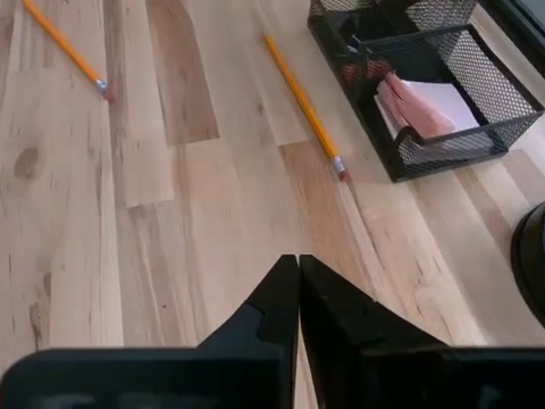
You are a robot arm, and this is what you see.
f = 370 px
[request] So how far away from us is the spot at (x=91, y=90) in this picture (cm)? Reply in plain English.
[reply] About 32.2 centimeters.
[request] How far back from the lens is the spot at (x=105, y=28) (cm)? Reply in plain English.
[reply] About 36.2 centimeters from the camera.
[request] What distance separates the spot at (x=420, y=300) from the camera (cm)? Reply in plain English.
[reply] Approximately 24.4 centimeters.
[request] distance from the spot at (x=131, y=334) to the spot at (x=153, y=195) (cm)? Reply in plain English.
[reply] Estimated: 9.9 centimeters.
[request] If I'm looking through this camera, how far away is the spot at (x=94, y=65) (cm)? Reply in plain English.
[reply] Close to 33.7 centimeters.
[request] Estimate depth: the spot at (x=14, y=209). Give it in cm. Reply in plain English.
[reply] 26.1 centimeters.
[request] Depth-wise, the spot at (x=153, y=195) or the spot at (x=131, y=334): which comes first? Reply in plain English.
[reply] The spot at (x=131, y=334) is closer to the camera.
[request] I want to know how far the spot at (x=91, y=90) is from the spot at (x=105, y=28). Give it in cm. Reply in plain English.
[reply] The distance is about 8.5 centimeters.
